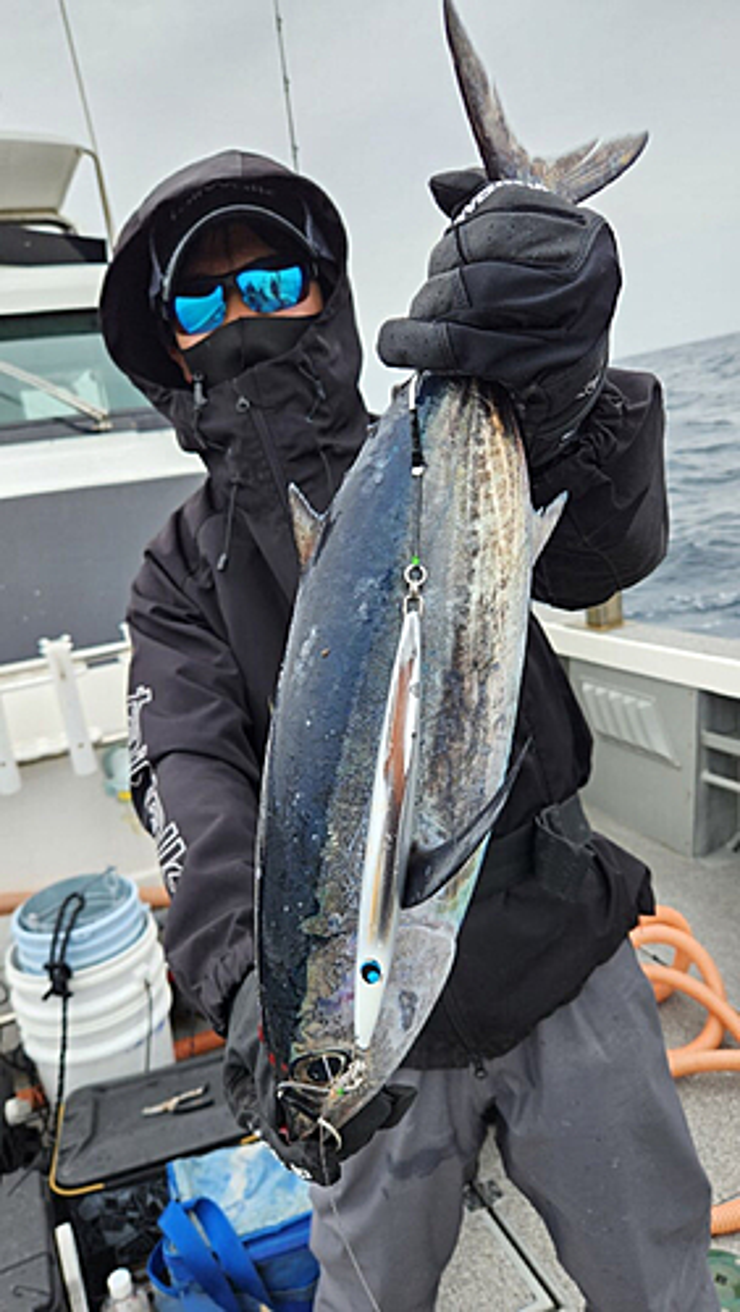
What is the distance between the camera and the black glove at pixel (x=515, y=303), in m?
0.853
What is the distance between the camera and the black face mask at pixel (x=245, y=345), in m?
1.064
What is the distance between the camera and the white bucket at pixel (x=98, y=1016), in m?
1.846
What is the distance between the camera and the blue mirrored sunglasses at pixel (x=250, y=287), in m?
1.070
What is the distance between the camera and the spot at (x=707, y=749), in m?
2.223
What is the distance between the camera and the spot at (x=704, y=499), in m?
2.135
